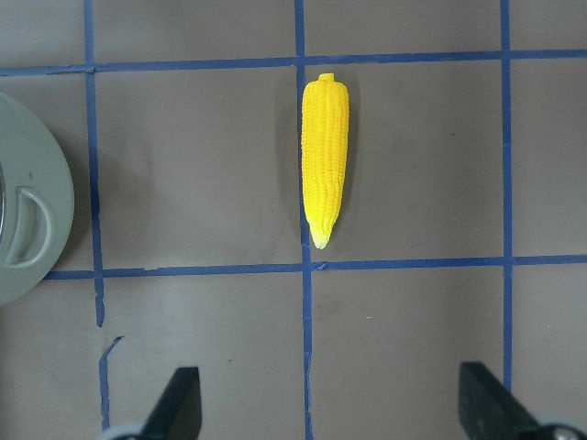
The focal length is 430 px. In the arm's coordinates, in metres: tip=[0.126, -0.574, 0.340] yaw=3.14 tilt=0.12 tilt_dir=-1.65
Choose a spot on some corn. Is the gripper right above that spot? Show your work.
Corn: pixel (325, 101)
Where the gripper would land: (306, 274)
Error right in the image ≈ 0.023 m
Error up in the image ≈ 0.186 m
Image right, in the arm's axes = (cos(yaw), sin(yaw)) = (cos(3.14), sin(3.14)) = (-1.000, 0.002)
Image up, in the arm's axes = (-sin(yaw), cos(yaw)) = (-0.002, -1.000)
Move = error right × image right + error up × image up = 0.023 × (-1.000, 0.002) + 0.186 × (-0.002, -1.000) = (-0.023, -0.186) m
Goal = tip + move = (0.126, -0.574) + (-0.023, -0.186) = (0.103, -0.760) m
Distance to move = √((-0.023)² + (-0.186)²) = 0.187 m
Lined up (within 0.02 m)? 0.187 ≥ 0.02, so no
